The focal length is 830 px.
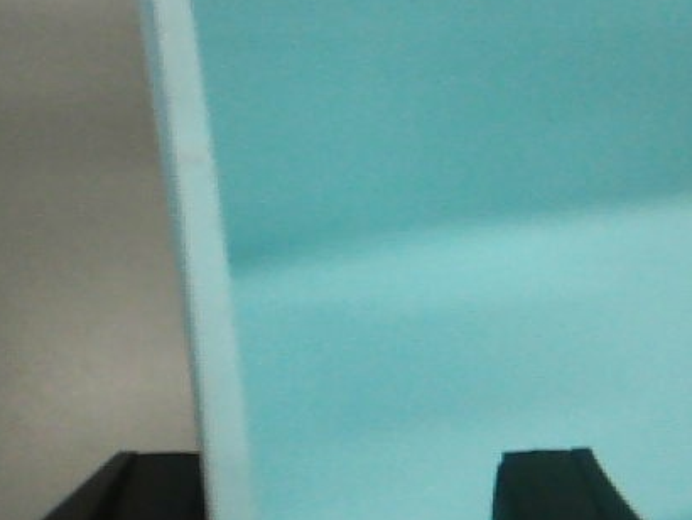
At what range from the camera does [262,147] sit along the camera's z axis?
0.24 metres

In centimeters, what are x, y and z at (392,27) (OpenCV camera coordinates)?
(1.2, -5.8, 21.0)

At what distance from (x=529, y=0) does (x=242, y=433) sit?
0.16m

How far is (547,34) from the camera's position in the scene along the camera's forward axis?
218mm

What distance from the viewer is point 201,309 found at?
104 millimetres

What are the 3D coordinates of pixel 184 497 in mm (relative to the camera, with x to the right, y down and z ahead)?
(-19, 28, 98)

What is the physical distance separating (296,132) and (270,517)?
0.394 ft

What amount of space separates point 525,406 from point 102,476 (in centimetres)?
14.3

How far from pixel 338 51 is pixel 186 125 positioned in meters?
0.11

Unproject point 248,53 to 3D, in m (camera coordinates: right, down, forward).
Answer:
(-0.025, -0.052, 0.213)

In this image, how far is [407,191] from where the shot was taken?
229mm

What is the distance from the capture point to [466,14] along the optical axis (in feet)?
0.69

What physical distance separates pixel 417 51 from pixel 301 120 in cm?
3.8

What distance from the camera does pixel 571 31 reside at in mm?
219

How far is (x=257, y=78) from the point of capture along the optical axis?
8.66 inches

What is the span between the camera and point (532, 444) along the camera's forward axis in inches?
8.51

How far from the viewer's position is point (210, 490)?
0.307 ft
